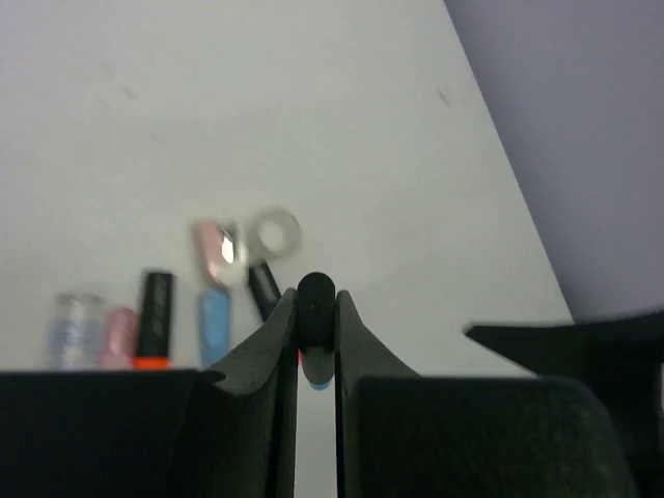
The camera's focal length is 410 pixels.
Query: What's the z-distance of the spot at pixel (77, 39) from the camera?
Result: 36.5 centimeters
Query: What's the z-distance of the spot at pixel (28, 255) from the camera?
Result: 31.0 centimeters
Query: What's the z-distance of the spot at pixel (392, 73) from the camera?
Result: 57.4 centimeters
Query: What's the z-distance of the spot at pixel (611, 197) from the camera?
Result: 60.1 centimeters
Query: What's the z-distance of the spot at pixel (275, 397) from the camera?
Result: 7.7 centimeters
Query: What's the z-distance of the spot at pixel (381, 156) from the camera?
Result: 52.4 centimeters
